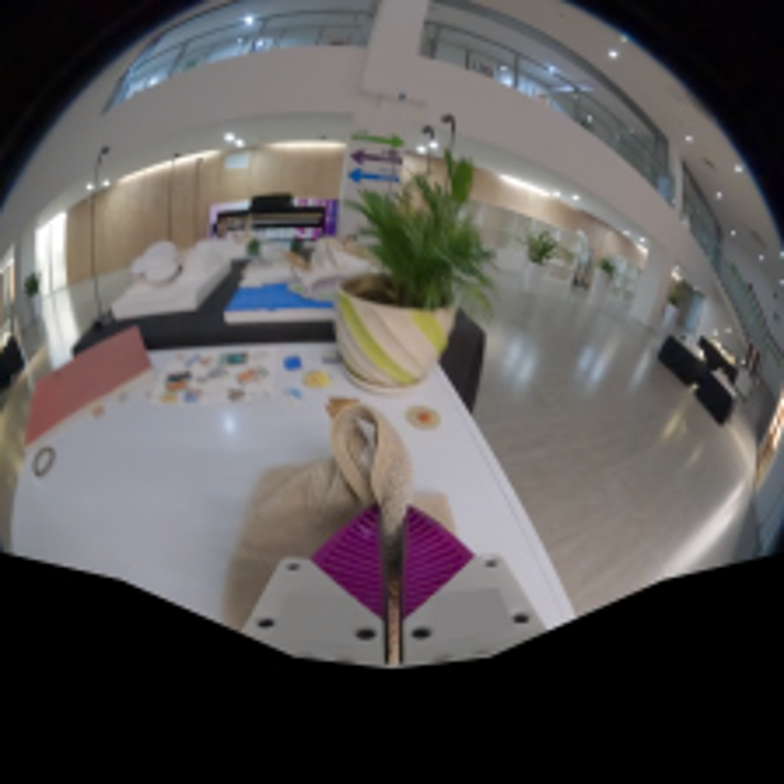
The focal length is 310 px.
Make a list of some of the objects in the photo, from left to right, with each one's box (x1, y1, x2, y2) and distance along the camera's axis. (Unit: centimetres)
black bench: [74, 262, 486, 410], 79.4 cm
sticker sheet: [150, 346, 276, 406], 43.7 cm
blue board: [224, 284, 332, 312], 73.7 cm
yellow sticker: [304, 371, 332, 388], 47.8 cm
potted green plant: [336, 150, 494, 388], 34.7 cm
round wooden coaster: [406, 406, 441, 430], 43.8 cm
potted green plant: [522, 231, 560, 290], 407.0 cm
potted green plant: [588, 259, 616, 304], 471.9 cm

